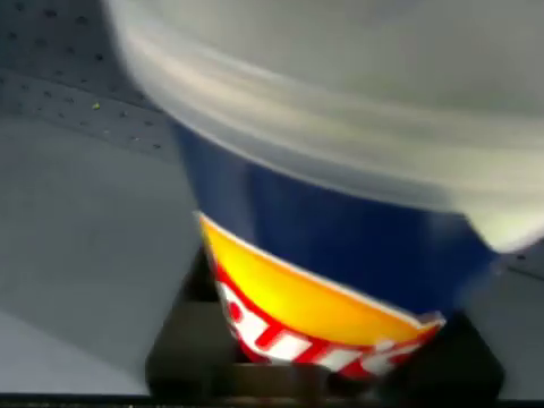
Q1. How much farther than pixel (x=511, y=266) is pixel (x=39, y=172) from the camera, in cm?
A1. 5.2 centimeters

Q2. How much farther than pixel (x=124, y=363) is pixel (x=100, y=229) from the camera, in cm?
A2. 5.8 centimeters

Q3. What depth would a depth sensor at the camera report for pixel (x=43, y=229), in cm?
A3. 27.1 centimeters

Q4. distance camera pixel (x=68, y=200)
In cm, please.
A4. 28.8 centimeters

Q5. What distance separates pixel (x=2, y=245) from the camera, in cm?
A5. 26.2 centimeters

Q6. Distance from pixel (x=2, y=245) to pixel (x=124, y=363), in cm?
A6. 13.0 centimeters

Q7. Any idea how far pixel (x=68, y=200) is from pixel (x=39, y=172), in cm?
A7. 4.4 centimeters

